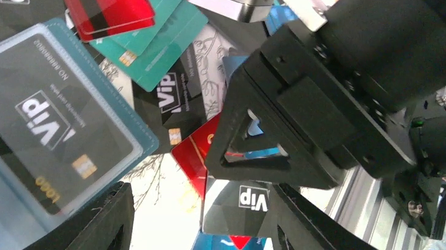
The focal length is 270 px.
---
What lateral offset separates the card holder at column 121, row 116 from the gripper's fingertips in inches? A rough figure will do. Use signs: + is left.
+2
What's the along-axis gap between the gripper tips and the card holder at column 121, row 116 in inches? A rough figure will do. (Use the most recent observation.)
3
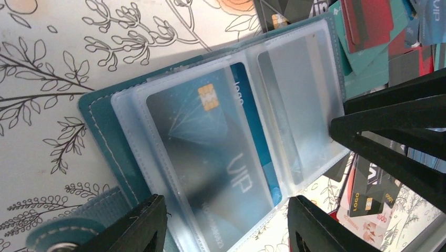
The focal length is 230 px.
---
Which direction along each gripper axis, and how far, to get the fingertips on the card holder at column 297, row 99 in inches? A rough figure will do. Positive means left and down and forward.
(-2, -1, +2)
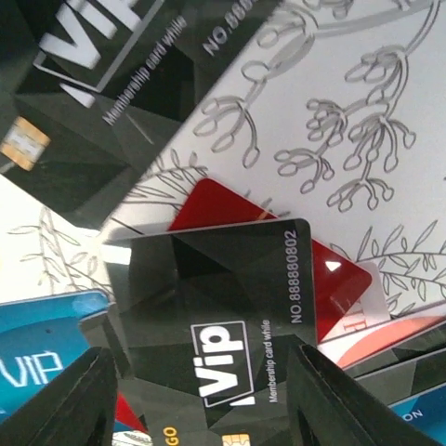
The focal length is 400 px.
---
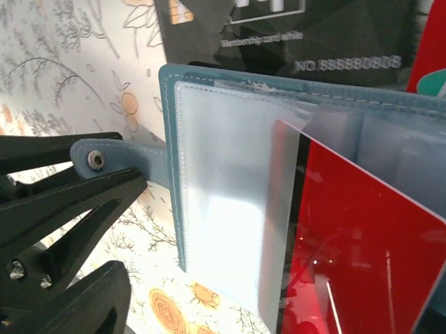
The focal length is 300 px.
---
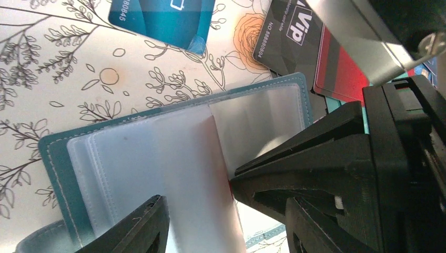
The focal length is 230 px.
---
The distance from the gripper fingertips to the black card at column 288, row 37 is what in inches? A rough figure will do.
5
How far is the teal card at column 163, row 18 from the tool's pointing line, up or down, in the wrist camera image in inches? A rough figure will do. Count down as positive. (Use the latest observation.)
-3
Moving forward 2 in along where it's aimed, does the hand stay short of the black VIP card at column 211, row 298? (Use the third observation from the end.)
no
